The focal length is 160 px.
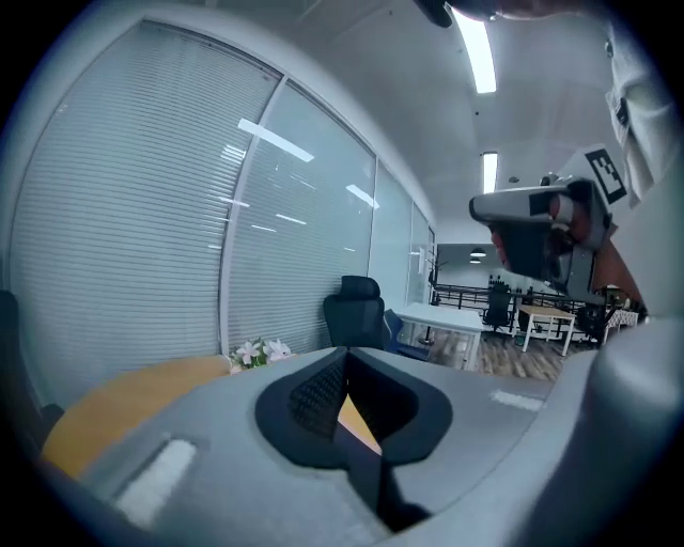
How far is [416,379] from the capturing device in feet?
0.207

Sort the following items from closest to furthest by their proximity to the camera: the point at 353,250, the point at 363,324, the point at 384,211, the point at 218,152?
the point at 218,152
the point at 363,324
the point at 353,250
the point at 384,211

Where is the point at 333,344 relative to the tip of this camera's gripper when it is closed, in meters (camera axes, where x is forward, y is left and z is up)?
(0.857, 0.077, -0.424)

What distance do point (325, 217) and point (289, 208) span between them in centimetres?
26.7

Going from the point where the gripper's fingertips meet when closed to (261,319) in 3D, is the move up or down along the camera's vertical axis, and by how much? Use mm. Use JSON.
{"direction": "down", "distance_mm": 204}

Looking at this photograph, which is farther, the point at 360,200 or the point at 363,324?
the point at 360,200

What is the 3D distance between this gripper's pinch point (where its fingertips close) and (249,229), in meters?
0.765

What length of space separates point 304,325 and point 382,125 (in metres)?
2.304

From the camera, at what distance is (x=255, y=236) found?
0.704 metres

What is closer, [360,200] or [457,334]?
[360,200]

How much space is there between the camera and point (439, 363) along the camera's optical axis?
1936mm

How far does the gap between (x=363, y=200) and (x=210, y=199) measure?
113.7 centimetres

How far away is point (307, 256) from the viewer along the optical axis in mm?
945

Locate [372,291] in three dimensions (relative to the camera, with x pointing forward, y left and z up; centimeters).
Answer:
(120.1, -21.0, -16.2)

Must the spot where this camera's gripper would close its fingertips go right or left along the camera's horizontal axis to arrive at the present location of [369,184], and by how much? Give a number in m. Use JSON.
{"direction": "right", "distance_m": 0.219}

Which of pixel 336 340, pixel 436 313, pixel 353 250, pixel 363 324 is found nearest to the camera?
pixel 336 340

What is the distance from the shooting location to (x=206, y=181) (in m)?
0.500

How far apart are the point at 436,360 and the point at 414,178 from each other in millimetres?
2955

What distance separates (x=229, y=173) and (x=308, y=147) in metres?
0.535

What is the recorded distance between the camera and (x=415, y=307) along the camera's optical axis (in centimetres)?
221.9

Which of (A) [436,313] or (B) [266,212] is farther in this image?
(A) [436,313]

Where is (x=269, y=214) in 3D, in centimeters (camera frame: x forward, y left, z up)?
(74.4, 37.8, 28.1)

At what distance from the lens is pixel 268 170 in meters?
0.704

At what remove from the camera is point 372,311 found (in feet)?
3.998

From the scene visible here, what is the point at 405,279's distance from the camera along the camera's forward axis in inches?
86.70

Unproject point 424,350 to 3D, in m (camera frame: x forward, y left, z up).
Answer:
(1.278, -0.723, -0.737)

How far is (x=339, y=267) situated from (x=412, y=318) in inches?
42.59
